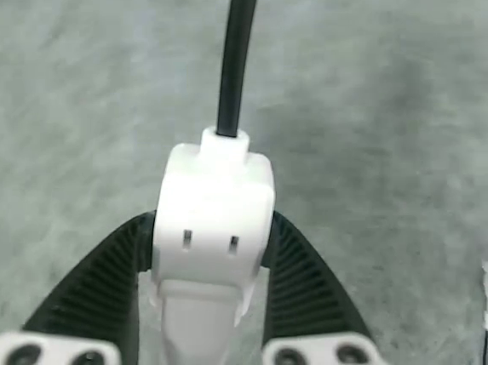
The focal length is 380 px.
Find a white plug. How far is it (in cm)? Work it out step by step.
Pixel: (216, 199)
Endpoints: (153, 239), (262, 257)
Apparent span = √((262 − 153)² + (257 − 239)²) = 110 px
True span ≈ 3.3 cm
Distance = focal length × true span ÷ apparent span = 380 × 3.3 ÷ 110 = 11.4 cm
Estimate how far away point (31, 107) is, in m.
0.16
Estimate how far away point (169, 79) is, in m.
0.16
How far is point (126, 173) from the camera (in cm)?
17.1
